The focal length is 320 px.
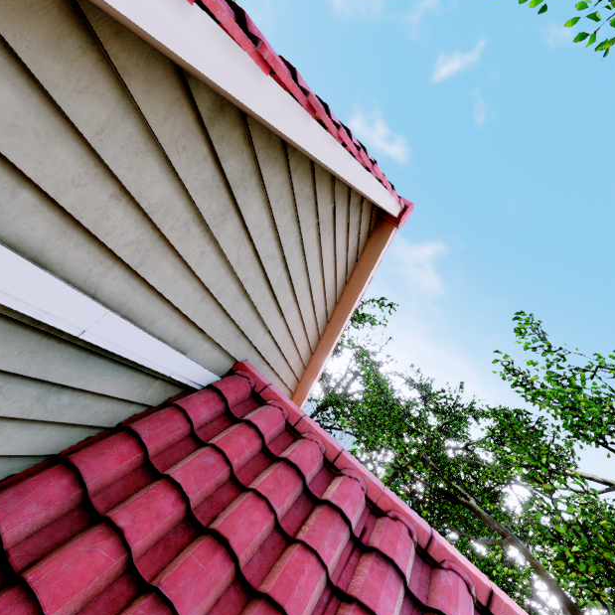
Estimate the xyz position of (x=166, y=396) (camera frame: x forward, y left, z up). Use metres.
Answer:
(2.86, 1.27, -0.80)

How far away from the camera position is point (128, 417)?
259 cm

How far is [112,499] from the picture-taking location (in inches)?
82.9

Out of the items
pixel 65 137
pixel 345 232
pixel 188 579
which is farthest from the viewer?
pixel 345 232

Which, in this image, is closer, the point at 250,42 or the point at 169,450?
the point at 250,42

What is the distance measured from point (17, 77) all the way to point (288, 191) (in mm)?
1657

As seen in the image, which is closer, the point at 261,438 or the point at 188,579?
the point at 188,579

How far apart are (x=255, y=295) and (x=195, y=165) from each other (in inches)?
57.9

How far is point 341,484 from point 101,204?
2815 millimetres

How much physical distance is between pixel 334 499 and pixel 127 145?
286 centimetres

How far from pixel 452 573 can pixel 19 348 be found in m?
3.47

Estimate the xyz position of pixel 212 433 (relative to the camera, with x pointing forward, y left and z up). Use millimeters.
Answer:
(2817, 847, -1117)

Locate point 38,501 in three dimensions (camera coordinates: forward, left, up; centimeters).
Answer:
(187, 159, -114)

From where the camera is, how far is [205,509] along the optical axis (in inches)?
89.9

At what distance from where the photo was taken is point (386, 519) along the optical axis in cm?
281

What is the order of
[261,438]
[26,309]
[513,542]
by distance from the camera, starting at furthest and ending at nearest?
[513,542] → [261,438] → [26,309]

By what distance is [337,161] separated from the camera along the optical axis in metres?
2.24

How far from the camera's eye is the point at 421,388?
26.6 metres

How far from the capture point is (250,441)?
284cm

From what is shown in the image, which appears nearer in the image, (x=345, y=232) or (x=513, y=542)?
(x=345, y=232)

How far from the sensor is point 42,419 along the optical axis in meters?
1.90

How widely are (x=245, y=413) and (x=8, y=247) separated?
237 cm

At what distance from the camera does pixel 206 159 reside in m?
1.73
